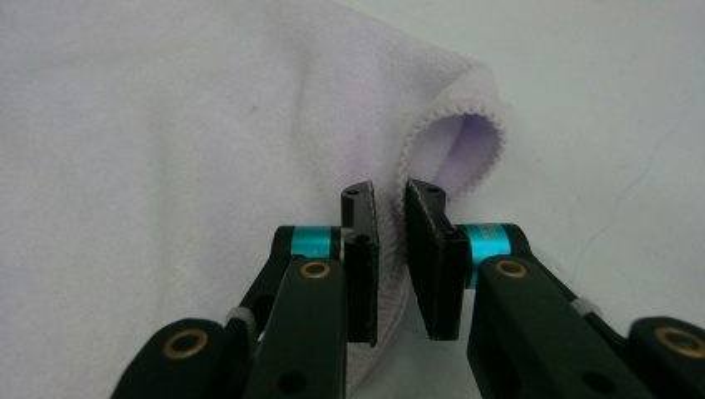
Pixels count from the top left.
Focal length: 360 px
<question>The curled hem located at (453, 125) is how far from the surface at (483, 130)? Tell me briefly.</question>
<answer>roughly 0.8 centimetres</answer>
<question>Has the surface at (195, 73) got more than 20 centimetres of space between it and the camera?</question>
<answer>no</answer>
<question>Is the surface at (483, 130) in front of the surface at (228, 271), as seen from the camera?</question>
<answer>yes</answer>
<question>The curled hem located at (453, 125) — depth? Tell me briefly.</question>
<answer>10.0 centimetres.</answer>
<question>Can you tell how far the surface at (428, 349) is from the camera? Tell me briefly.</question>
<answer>9.6 centimetres.</answer>
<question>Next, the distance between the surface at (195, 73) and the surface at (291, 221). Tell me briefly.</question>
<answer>About 10.5 centimetres.</answer>
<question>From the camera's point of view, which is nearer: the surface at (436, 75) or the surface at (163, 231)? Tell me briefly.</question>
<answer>the surface at (436, 75)</answer>
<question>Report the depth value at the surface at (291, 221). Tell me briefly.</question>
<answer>Roughly 10.5 centimetres from the viewpoint.</answer>
